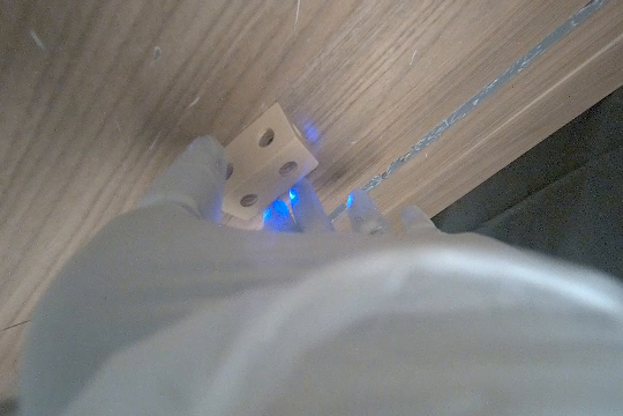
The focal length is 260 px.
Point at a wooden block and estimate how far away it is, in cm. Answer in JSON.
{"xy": [269, 156], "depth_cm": 13.7}
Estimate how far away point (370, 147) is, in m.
0.22
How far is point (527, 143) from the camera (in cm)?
40.0
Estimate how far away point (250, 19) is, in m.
0.11
